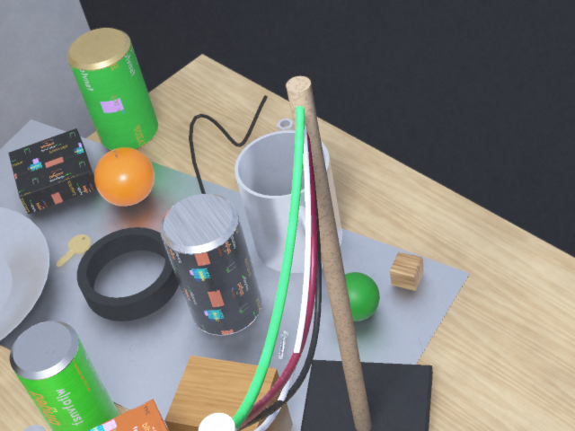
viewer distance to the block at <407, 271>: 87 centimeters
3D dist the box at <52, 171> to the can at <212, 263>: 30 centimeters
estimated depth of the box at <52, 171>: 103 centimeters
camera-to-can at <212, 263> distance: 81 centimeters
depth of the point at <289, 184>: 95 centimeters
